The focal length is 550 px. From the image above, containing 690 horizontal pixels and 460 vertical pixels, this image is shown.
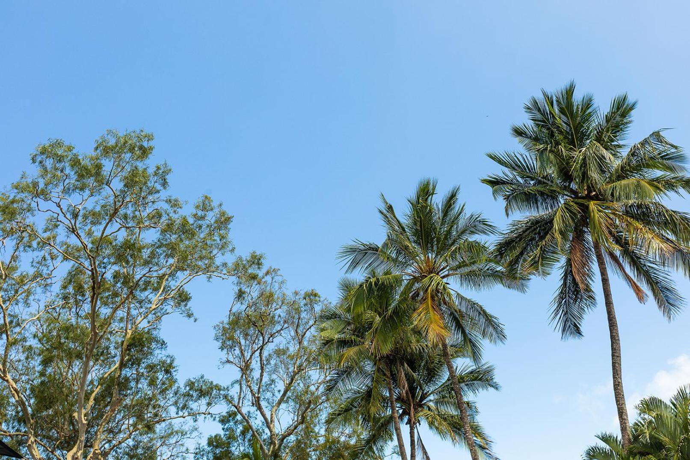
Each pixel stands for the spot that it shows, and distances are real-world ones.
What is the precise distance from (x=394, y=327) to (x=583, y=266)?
5.01 meters

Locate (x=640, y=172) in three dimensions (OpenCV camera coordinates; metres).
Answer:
(7.16, -1.40, 13.38)

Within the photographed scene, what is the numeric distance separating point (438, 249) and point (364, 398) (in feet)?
20.6

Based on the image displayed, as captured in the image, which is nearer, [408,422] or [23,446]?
[408,422]

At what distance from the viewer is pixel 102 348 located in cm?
2439

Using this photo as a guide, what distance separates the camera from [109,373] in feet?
73.9

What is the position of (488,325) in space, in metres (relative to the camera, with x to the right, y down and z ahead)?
(4.04, 2.68, 15.52)

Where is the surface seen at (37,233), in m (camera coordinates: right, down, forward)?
(-11.49, 0.14, 20.67)

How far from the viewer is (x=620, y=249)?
12.7 m

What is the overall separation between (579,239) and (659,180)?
7.35ft

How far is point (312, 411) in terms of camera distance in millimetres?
24328

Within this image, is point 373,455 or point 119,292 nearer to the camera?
point 373,455

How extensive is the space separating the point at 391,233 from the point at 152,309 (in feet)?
38.6

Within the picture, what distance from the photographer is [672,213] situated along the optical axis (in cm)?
1258

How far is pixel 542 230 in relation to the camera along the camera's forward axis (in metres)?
14.4

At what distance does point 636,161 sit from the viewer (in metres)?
13.3

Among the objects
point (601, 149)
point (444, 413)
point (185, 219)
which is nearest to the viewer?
point (601, 149)

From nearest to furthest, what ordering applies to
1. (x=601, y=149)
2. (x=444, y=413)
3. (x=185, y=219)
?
1. (x=601, y=149)
2. (x=444, y=413)
3. (x=185, y=219)

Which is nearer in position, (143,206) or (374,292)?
(374,292)

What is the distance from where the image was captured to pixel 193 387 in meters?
23.7

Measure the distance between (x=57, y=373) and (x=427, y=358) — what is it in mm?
15173

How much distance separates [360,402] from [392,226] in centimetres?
656

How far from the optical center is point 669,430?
33.2 feet
